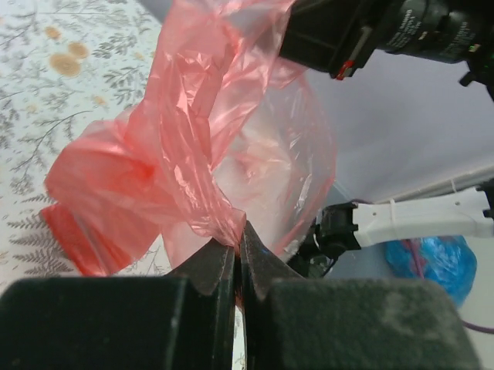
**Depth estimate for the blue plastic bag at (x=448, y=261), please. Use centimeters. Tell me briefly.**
79.3 cm or so.

